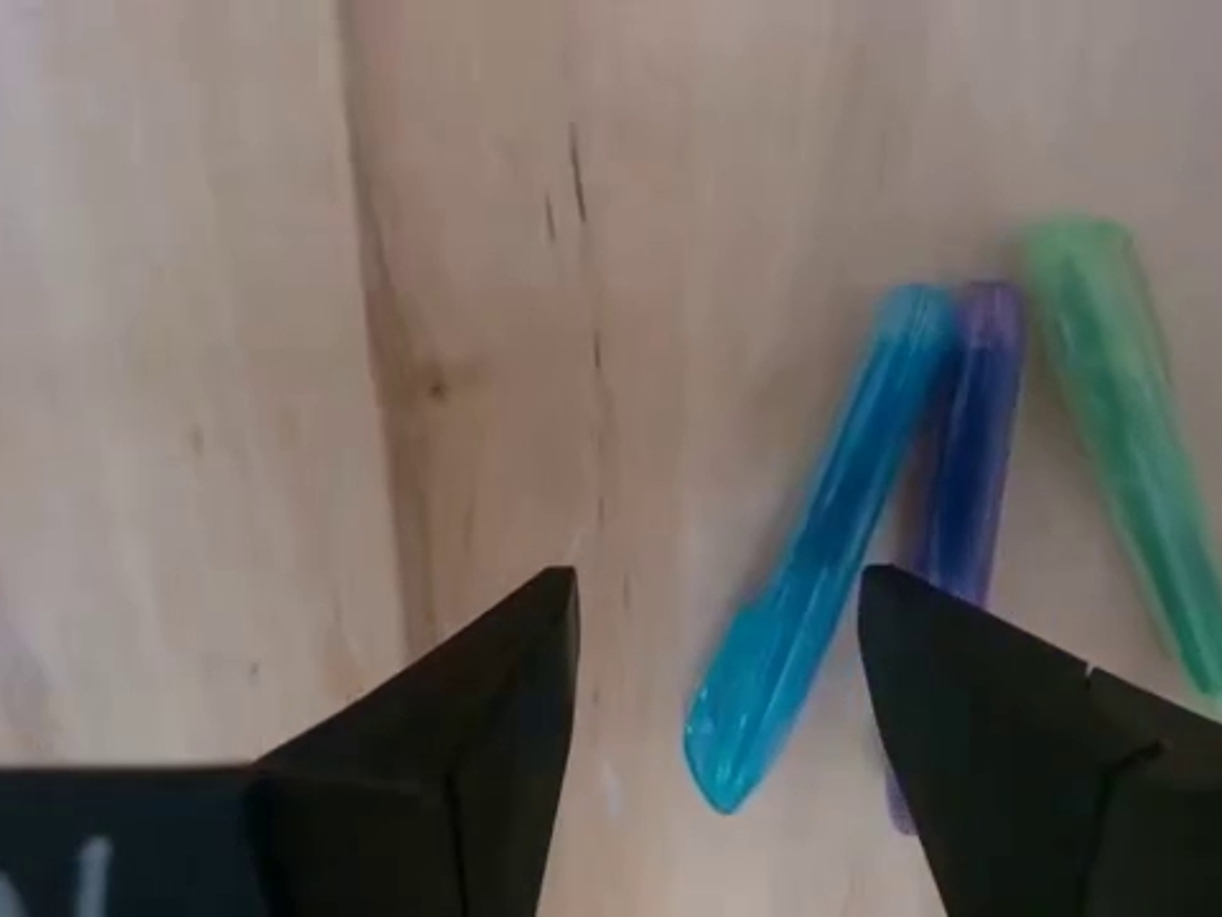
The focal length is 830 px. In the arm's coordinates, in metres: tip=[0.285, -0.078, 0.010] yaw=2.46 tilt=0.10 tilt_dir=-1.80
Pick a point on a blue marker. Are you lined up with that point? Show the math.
Blue marker: at (821, 551)
Going straight down, the gripper lands at: (721, 553)
Error right in the image ≈ 0.015 m
Error up in the image ≈ 0.003 m
Image right, in the arm's axes = (cos(yaw), sin(yaw)) = (cos(2.46), sin(2.46)) = (-0.777, 0.630)
Image up, in the arm's axes = (-sin(yaw), cos(yaw)) = (-0.630, -0.777)
Move = error right × image right + error up × image up = 0.015 × (-0.777, 0.630) + 0.003 × (-0.630, -0.777) = (-0.014, 0.007) m
New position = tip + move = (0.285, -0.078) + (-0.014, 0.007) = (0.271, -0.071) m
Length of the move = √((-0.014)² + 0.007²) = 0.016 m
Lined up (within 0.02 m)? 0.016 < 0.02, so yes
